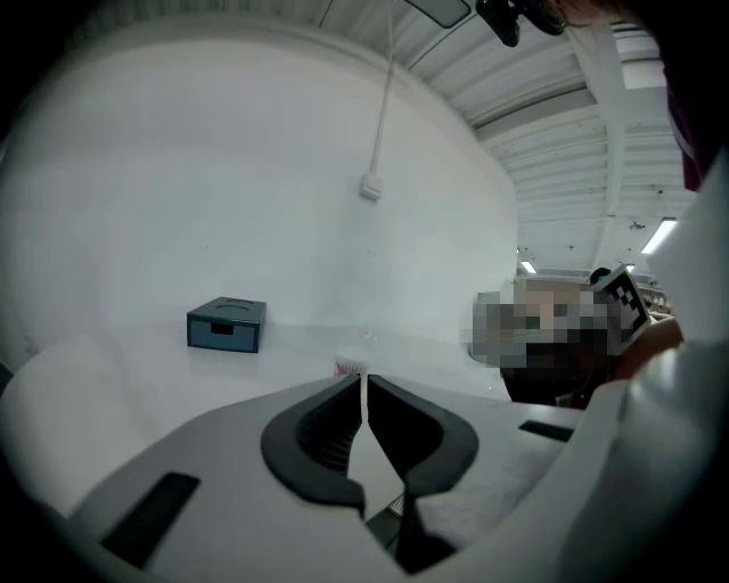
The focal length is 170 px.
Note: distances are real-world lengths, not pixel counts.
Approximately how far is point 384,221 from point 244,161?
0.577 meters

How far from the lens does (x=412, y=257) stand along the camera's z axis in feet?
2.592

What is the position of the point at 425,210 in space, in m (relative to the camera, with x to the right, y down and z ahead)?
(0.319, -0.426, 0.807)

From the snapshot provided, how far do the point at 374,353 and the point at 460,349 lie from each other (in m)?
0.414

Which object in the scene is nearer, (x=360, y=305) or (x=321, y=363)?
(x=321, y=363)

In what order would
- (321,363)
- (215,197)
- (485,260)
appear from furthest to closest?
1. (485,260)
2. (215,197)
3. (321,363)

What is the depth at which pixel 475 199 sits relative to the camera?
1051 millimetres

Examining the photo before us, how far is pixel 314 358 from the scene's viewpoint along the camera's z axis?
1.189ft

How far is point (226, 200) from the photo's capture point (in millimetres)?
422

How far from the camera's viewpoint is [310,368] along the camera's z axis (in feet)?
1.037

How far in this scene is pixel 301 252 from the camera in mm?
558

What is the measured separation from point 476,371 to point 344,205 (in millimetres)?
714

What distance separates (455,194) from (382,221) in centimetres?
63.5

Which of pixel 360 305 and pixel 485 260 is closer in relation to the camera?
pixel 360 305

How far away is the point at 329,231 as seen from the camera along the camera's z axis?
0.597 metres

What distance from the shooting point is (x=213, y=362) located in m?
0.234

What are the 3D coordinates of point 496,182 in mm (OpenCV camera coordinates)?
(1286, -1070, 1254)

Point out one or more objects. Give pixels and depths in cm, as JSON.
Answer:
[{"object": "container", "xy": [350, 368], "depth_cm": 23.6}, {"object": "box", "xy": [227, 326], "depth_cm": 28.3}]
